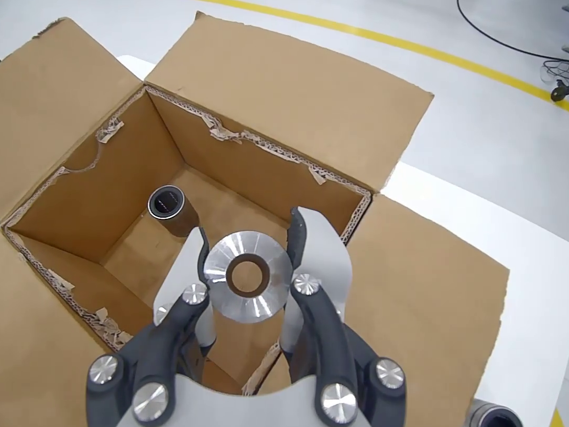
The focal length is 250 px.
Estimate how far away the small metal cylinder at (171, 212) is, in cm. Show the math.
Real size ≈ 4.7 cm
Endpoints: (161, 223), (186, 198)
Size in pixels = √((186 - 161)² + (223 - 198)²) = 35 px
Distance = focal length · real size / size in pixels = 250 · 4.7 / 35 = 33.6 cm
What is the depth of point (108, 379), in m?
0.07
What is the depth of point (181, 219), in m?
0.34
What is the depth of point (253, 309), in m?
0.11
